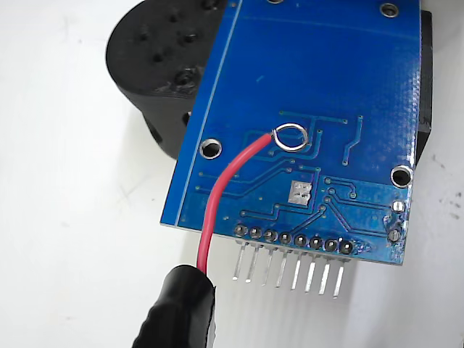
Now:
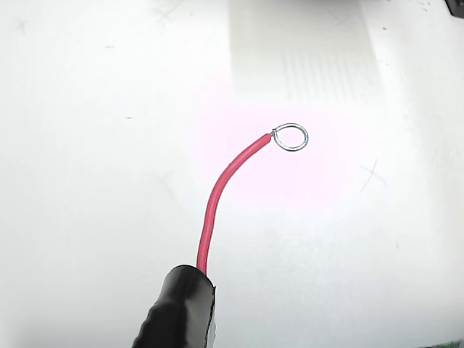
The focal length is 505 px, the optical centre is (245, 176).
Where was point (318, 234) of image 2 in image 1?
out of view
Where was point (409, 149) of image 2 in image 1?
out of view
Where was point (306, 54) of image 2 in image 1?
[264, 283]
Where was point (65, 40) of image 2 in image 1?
[33, 200]
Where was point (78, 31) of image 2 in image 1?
[45, 192]
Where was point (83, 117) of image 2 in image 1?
[36, 305]
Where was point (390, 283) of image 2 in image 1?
out of view
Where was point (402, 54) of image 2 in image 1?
[392, 292]
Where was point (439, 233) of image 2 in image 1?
out of view
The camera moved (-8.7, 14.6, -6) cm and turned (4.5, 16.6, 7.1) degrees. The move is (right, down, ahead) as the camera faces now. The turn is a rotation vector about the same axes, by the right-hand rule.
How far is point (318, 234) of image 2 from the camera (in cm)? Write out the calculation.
Same point in image 1: out of view, so can't triangulate
Depth ~ 23.5 cm
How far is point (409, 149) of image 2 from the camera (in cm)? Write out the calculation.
Same point in image 1: out of view, so can't triangulate
Depth ~ 25.8 cm
